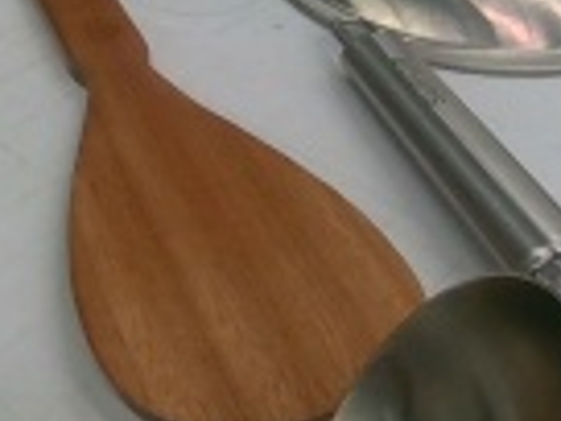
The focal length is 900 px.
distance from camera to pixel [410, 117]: 25 cm
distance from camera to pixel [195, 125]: 23 cm
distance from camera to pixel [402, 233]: 22 cm
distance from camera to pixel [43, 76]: 26 cm
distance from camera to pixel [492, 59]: 28 cm
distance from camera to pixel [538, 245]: 21 cm
